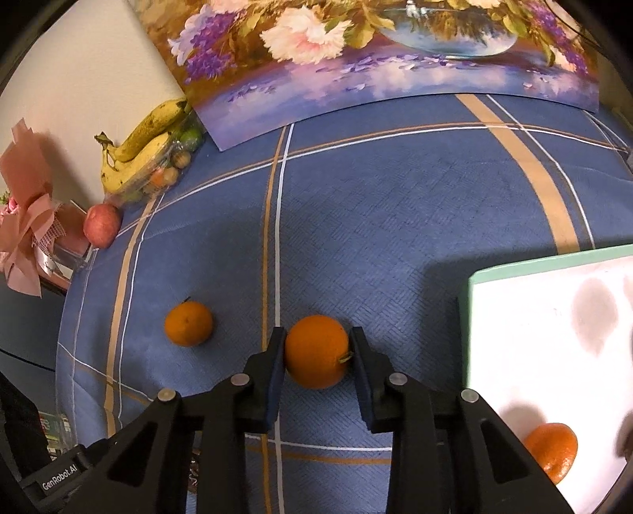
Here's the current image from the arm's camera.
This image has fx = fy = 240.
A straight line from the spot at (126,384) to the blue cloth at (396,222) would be 29.0 centimeters long.
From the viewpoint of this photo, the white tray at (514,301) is 10.0 centimeters away.
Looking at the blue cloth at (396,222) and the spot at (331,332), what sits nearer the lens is the spot at (331,332).
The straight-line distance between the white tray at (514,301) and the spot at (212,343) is 19.6 centimeters.
